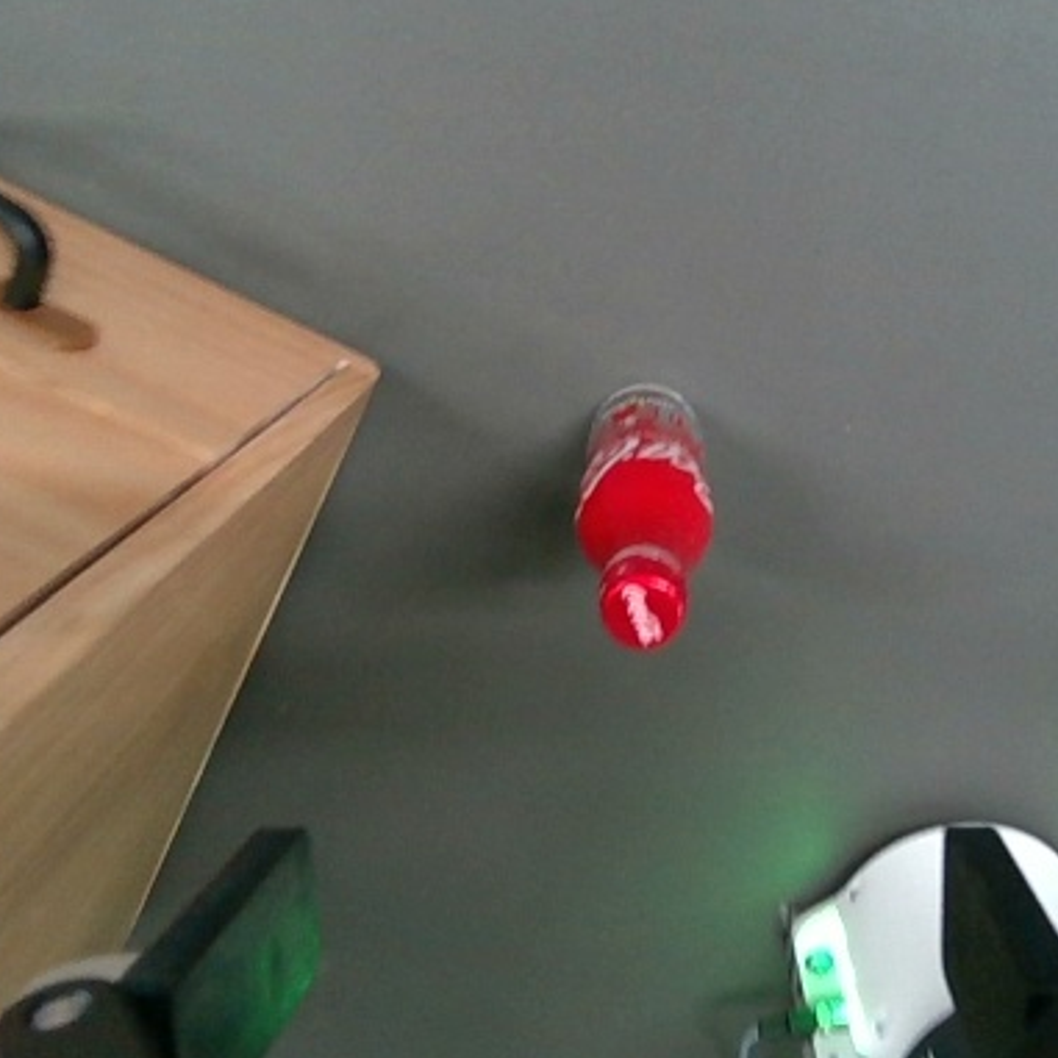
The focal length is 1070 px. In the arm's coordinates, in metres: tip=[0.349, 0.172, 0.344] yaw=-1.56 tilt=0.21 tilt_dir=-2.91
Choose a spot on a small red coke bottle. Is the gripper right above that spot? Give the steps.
Small red coke bottle: at (640, 520)
Where the gripper would land: (625, 347)
Error right in the image: about 0.005 m
Error up in the image: about -0.034 m
Image right, in the arm's axes = (cos(yaw), sin(yaw)) = (cos(-1.56), sin(-1.56)) = (0.011, -1.000)
Image up, in the arm's axes = (-sin(yaw), cos(yaw)) = (1.000, 0.011)
Move = error right * image right + error up * image up = 0.005 * (0.011, -1.000) + (-0.034) * (1.000, 0.011) = (-0.034, -0.005) m
New position = tip + move = (0.349, 0.172) + (-0.034, -0.005) = (0.315, 0.167) m
Length of the move = sqrt((-0.034)^2 + (-0.005)^2) = 0.034 m
Lined up (within 0.02 m)? 0.034 >= 0.02, so no
